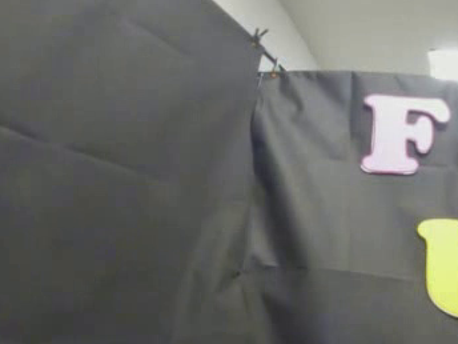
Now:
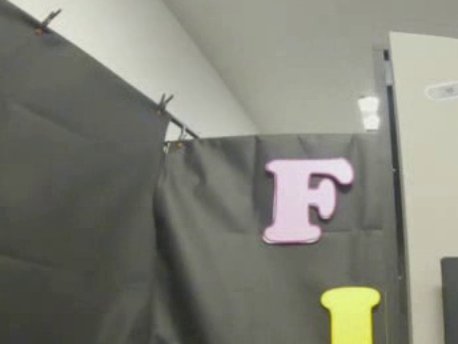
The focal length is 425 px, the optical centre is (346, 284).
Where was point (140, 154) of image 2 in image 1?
[240, 78]
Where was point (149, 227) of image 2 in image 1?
[248, 148]
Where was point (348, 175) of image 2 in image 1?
[444, 115]
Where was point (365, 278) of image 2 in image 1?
out of view
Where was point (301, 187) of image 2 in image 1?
[399, 122]
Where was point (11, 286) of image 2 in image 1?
[114, 193]
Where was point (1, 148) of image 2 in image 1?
[110, 55]
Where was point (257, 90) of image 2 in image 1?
[330, 34]
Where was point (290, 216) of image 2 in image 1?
[388, 148]
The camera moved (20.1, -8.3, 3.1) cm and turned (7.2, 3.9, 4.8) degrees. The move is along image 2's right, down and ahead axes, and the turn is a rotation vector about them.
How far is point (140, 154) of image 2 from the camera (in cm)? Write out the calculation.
Same point in image 1: (240, 78)
Lens distortion: too large to triangulate
Depth by eye ≈ 133.2 cm
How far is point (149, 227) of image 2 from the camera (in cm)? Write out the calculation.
Same point in image 1: (248, 148)
Lens distortion: too large to triangulate
Depth by eye ≈ 132.8 cm
